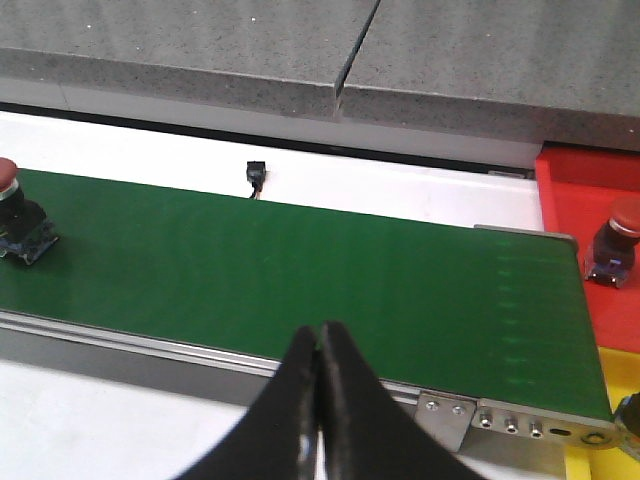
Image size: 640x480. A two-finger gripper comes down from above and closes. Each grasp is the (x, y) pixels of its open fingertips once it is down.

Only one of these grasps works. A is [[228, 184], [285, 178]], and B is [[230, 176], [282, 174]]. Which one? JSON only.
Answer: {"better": "B", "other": "blocked"}

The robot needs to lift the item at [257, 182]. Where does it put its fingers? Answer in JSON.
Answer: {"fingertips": [[240, 179], [273, 174]]}

